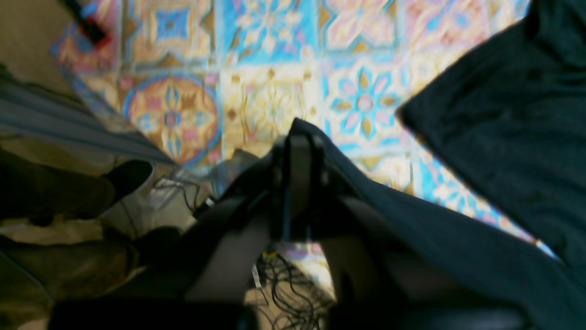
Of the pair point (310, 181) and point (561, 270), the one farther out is point (561, 270).
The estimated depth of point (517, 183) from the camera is 23.8 cm.
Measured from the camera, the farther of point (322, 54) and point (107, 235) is point (107, 235).
